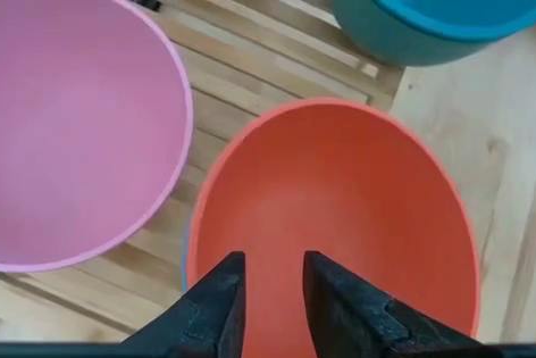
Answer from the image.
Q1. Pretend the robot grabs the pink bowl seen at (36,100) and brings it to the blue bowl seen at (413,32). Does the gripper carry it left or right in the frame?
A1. right

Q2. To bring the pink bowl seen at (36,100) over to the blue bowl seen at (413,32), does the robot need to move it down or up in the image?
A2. up

